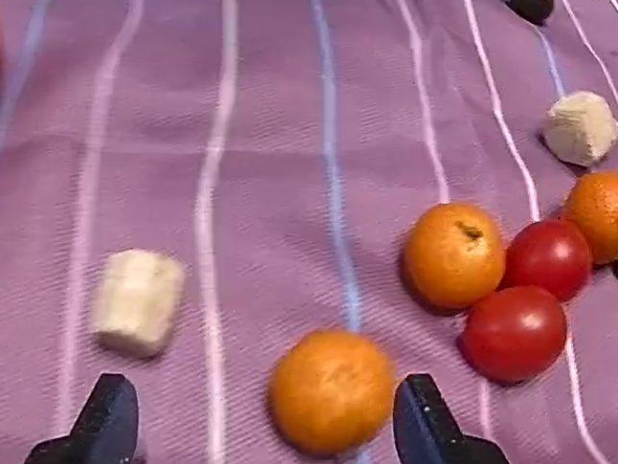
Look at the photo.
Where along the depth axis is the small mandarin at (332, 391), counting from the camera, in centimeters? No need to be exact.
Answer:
15 cm
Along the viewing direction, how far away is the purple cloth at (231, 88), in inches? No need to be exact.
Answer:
9 in
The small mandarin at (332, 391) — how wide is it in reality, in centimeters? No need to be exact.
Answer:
4 cm
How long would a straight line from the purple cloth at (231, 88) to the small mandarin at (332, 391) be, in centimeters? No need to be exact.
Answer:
13 cm
